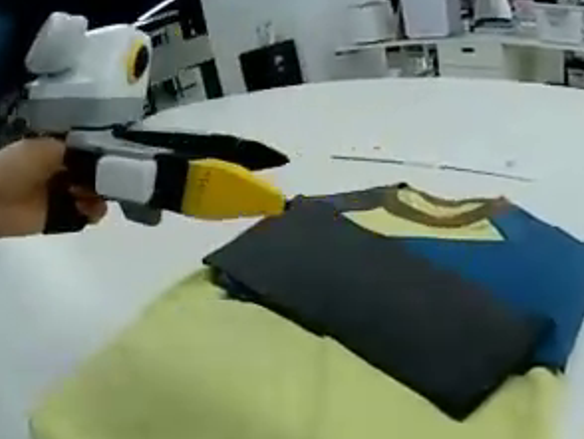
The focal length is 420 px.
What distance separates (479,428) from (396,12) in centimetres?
285.4

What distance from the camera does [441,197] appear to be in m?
0.42

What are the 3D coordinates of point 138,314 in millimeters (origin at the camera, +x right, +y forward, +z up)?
(-151, 380, -83)

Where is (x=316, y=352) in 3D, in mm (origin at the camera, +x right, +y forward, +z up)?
(15, 264, -87)

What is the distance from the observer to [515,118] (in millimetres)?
622

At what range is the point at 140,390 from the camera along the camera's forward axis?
11.24 inches

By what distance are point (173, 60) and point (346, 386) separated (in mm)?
6121

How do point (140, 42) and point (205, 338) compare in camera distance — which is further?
point (205, 338)

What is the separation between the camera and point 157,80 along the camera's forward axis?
18.782 feet

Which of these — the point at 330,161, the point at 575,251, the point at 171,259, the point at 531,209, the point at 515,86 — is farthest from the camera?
the point at 515,86

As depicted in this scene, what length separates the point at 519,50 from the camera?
7.181ft

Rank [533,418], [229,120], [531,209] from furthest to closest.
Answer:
[229,120] > [531,209] > [533,418]

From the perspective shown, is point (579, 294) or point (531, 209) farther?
point (531, 209)

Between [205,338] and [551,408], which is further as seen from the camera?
[205,338]

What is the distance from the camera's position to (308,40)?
9.533 ft

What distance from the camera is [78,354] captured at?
0.36m

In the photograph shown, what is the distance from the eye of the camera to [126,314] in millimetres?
388

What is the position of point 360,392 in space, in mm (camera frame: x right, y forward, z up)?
(38, 226, -100)

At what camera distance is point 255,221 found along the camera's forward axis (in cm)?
46.4

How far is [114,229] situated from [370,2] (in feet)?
8.25

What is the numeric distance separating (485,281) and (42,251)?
0.74m

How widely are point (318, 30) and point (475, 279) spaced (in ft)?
9.98

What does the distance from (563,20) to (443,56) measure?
73.5cm
